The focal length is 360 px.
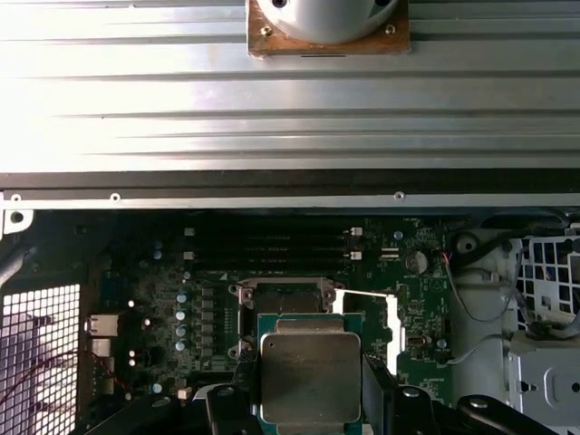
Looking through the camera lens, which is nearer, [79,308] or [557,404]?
[557,404]

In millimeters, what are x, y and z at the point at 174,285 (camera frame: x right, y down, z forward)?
(-102, 56, 317)

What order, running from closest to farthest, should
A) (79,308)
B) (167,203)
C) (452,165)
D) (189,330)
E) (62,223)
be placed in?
(167,203) → (62,223) → (79,308) → (189,330) → (452,165)

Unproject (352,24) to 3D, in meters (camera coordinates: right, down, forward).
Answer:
(0.058, -0.182, 0.328)

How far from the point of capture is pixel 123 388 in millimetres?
301

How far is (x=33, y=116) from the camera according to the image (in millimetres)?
357

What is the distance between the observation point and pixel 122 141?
0.35 meters

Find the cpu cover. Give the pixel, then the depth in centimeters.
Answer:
(371, 317), 31.2 centimeters

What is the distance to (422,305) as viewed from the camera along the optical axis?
312mm

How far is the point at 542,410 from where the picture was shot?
229mm

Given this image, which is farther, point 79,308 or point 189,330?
point 189,330

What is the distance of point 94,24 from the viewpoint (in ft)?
1.19

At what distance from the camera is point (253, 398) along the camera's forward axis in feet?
0.42

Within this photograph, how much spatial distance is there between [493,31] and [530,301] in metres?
0.26

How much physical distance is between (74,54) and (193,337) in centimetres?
30.7

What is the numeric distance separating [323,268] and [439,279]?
10.3 centimetres

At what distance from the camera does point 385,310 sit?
31.1 centimetres

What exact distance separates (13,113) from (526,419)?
0.46 metres
